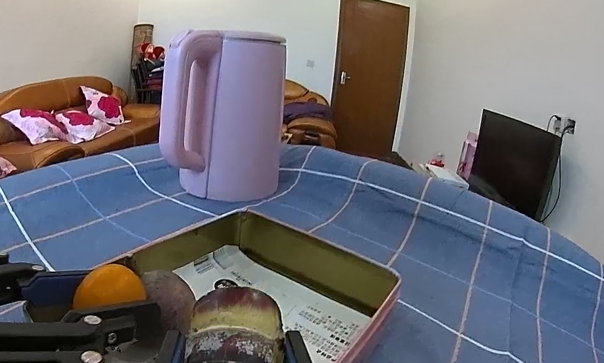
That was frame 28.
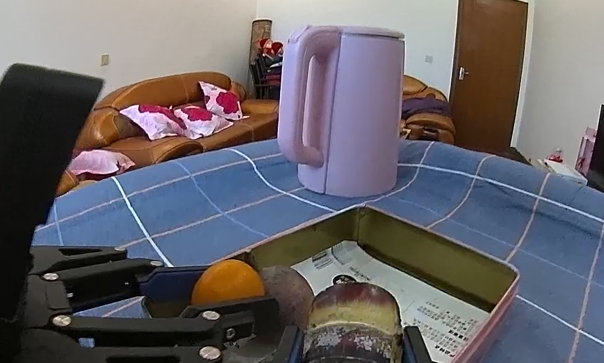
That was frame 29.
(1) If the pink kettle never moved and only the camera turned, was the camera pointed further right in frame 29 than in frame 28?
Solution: No.
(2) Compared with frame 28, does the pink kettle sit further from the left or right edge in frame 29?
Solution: Left.
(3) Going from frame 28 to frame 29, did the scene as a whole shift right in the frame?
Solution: Yes.
